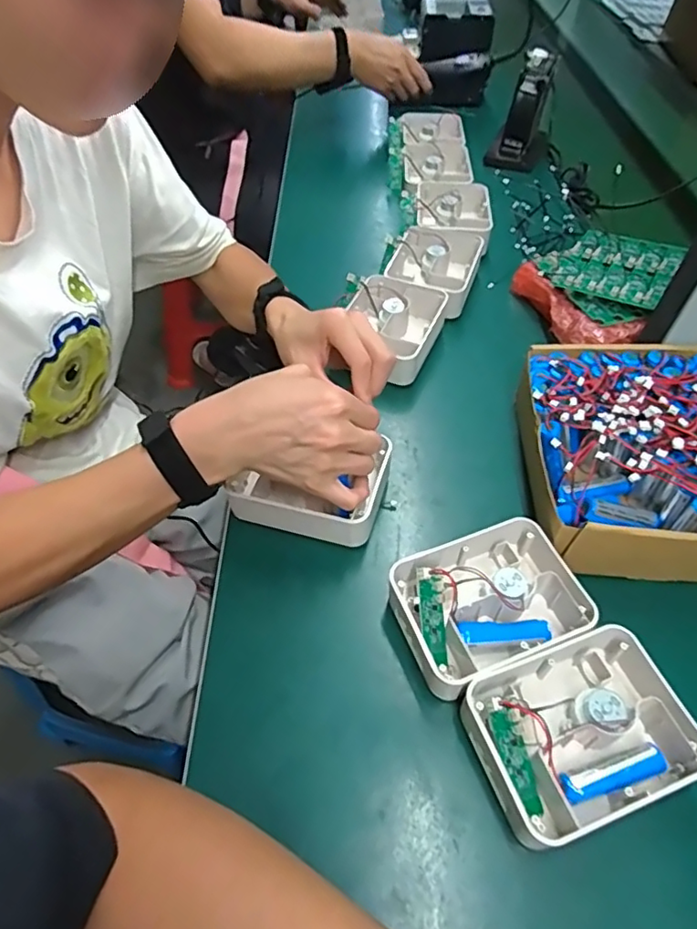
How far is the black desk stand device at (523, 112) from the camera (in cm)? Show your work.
Opposite edges: (554, 53), (507, 170)
True span ≈ 20.1 cm
Apparent span = √((554 - 507)² + (170 - 53)²) = 126 px
Focal length ≈ 570 px
Distance from the camera = focal length × true span / apparent span = 570 × 20.1 / 126 = 90.9 cm
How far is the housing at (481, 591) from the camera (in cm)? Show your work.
Opposite edges: (406, 643), (563, 561)
True span ≈ 13.5 cm
Apparent span = √((563 - 406)² + (643 - 561)²) = 177 px
Distance from the camera = focal length × true span / apparent span = 570 × 13.5 / 177 = 43.5 cm
